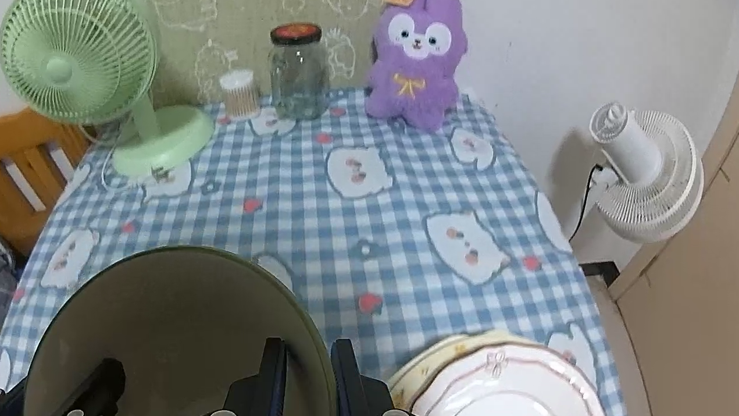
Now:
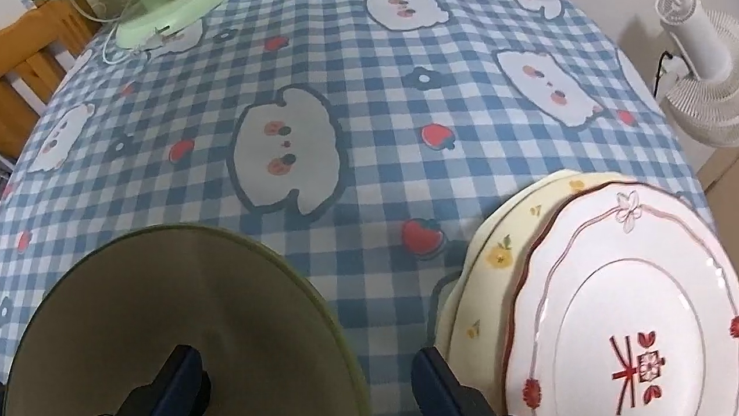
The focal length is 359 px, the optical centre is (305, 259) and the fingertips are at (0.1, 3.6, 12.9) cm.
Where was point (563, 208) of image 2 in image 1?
[443, 369]
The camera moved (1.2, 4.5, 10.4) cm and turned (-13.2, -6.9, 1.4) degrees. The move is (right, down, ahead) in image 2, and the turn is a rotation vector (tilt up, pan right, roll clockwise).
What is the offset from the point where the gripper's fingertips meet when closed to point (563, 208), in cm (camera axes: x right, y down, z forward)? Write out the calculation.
Same point in image 1: (443, 369)
Lens distortion: too large to triangulate
Depth by eye ≈ 12.8 cm
Right of the camera ≈ 11.4 cm
Down from the camera ≈ -2.3 cm
Offset = (right, down, depth) − fingertips = (11.4, -2.3, 12.8) − (0.1, 3.6, 12.9) = (11.3, -5.9, -0.1) cm
If I closed now, would that point be between the fingertips? no
